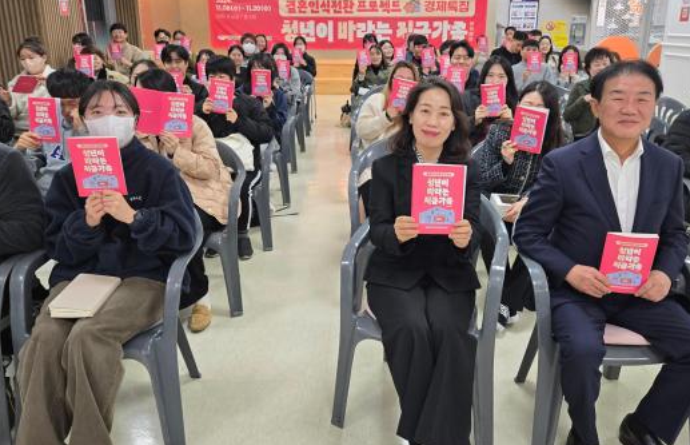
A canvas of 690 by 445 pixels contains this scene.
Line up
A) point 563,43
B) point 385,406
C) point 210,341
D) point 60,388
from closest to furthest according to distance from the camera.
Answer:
1. point 60,388
2. point 385,406
3. point 210,341
4. point 563,43

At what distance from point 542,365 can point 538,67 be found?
4.77 metres

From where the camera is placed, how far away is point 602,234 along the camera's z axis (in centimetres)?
188

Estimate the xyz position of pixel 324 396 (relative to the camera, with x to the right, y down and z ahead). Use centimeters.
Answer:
(-8, 69, 231)

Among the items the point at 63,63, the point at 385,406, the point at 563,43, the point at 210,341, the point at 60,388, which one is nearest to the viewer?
the point at 60,388

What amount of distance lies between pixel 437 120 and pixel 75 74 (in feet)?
6.59

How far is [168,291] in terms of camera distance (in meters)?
1.87

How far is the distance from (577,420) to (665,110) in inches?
140

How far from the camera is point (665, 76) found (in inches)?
297

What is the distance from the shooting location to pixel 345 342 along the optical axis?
200cm

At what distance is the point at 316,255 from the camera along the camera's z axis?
12.4 ft

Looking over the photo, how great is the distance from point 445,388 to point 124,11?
33.4 ft

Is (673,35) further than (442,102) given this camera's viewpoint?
Yes

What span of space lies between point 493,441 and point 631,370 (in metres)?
0.88

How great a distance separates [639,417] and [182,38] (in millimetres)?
8213

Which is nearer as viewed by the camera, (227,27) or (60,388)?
(60,388)

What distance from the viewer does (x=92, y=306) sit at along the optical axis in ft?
5.89

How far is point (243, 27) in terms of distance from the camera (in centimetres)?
1243

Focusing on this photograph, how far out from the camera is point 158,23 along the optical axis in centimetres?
1143

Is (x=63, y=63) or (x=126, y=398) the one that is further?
(x=63, y=63)

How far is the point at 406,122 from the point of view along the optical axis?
6.94 feet

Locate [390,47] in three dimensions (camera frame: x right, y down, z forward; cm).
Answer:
(57, -219, 742)

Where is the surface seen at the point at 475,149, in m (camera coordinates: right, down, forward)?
(0.70, -0.39, 3.12)
